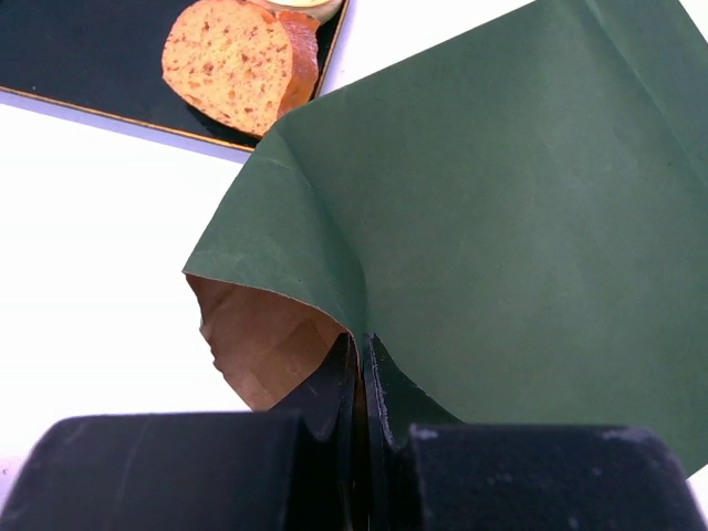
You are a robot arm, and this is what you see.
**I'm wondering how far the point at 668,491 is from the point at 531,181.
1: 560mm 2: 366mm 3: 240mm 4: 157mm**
4: 157mm

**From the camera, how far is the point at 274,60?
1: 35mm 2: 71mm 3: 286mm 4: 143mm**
3: 286mm

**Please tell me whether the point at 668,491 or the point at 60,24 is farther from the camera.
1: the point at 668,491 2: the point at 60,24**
2: the point at 60,24

